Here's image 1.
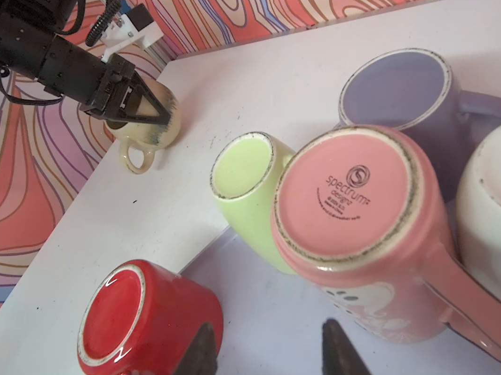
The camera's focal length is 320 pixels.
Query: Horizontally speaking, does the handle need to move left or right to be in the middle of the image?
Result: Left
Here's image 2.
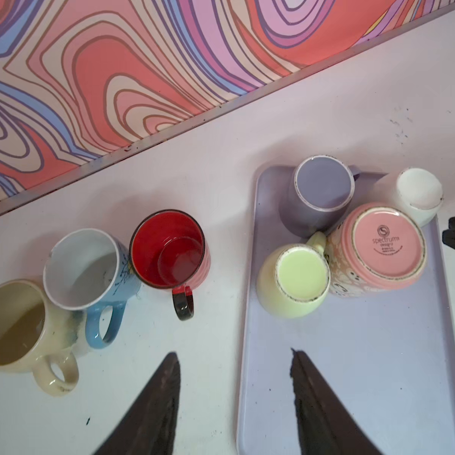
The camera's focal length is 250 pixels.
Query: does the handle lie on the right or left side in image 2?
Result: Left
